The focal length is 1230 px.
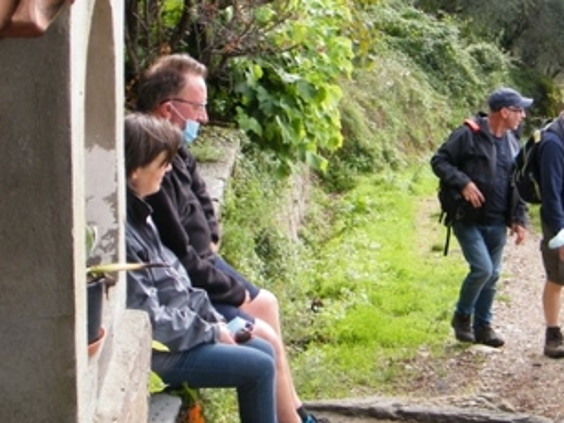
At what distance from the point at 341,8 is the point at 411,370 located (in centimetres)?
388

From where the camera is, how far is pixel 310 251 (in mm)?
10431

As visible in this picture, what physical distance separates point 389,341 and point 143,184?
4.08 m

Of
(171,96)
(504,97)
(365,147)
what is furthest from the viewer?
(365,147)

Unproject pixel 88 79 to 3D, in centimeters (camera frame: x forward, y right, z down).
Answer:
(362, -56, -38)

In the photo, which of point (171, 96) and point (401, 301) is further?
point (401, 301)

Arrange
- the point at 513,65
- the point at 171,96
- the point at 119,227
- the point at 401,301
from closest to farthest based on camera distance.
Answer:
the point at 119,227 < the point at 171,96 < the point at 401,301 < the point at 513,65

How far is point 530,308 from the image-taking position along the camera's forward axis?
31.6 feet

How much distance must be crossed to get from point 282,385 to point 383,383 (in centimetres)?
262

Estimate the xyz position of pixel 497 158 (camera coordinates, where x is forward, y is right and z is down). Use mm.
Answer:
(7520, 1323, -325)

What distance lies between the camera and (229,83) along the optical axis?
354 inches

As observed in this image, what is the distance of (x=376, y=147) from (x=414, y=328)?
6307 mm

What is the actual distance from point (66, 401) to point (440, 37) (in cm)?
1884

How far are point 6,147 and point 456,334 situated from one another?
557 cm

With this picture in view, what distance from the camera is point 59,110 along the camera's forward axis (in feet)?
9.34

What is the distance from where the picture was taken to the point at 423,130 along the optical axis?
1745cm

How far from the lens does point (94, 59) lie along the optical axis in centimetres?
358

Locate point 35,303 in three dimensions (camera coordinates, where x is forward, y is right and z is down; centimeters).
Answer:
(299, -58, 21)

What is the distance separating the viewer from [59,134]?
9.40 feet

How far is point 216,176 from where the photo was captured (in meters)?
7.53

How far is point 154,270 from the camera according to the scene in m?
4.45

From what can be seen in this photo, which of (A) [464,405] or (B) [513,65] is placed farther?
(B) [513,65]

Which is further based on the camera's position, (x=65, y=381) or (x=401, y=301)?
(x=401, y=301)
